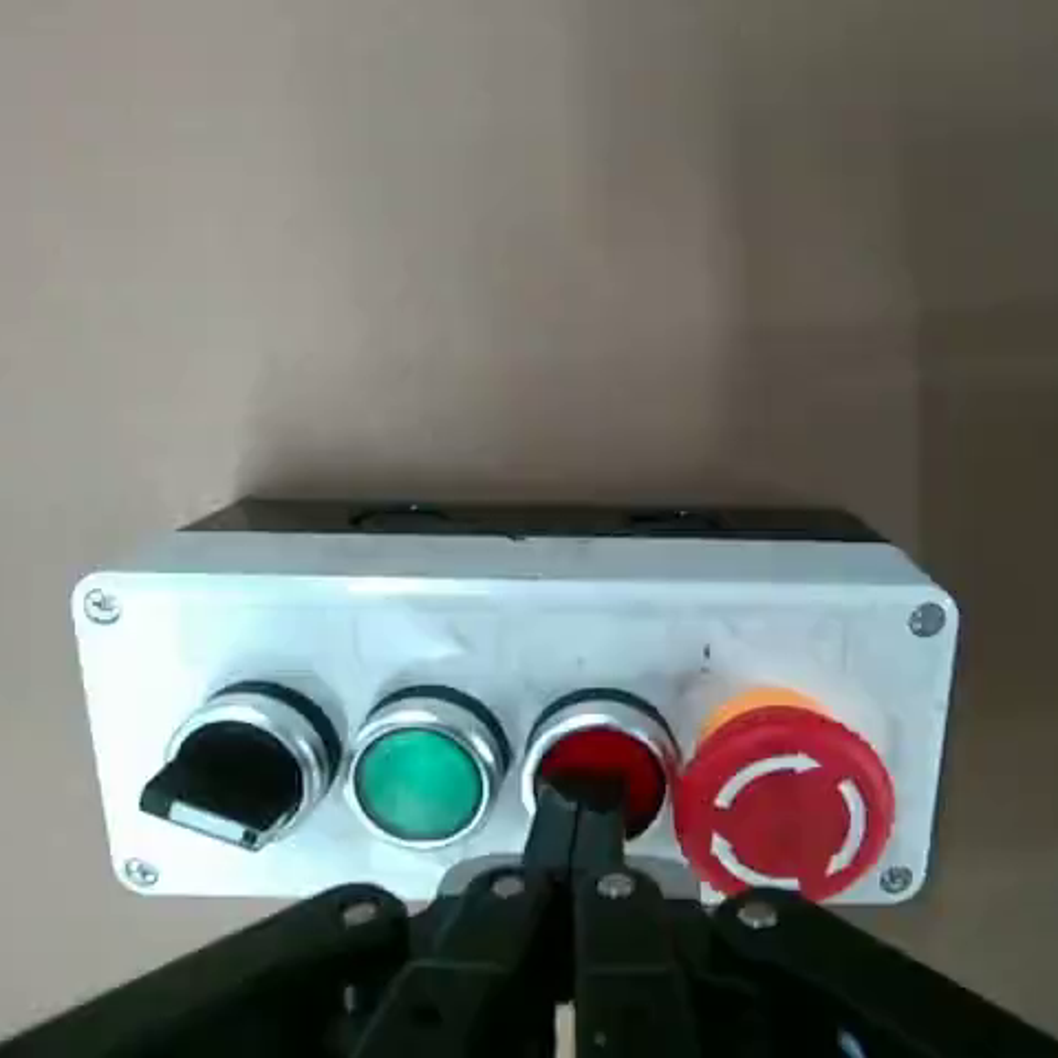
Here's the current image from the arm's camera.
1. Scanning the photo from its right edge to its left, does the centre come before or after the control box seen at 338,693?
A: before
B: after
A
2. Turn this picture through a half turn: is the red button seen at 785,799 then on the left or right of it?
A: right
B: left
B
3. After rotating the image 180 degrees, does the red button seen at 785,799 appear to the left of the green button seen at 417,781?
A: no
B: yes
B
